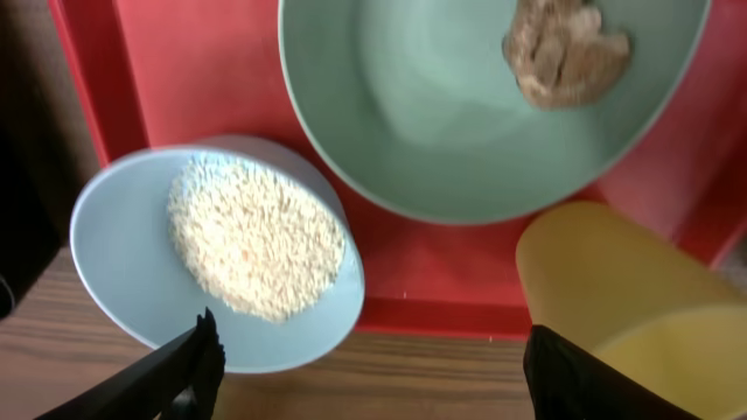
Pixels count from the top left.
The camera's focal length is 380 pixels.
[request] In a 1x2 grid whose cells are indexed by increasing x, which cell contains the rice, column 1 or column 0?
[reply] column 0
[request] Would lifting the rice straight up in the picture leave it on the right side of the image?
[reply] no
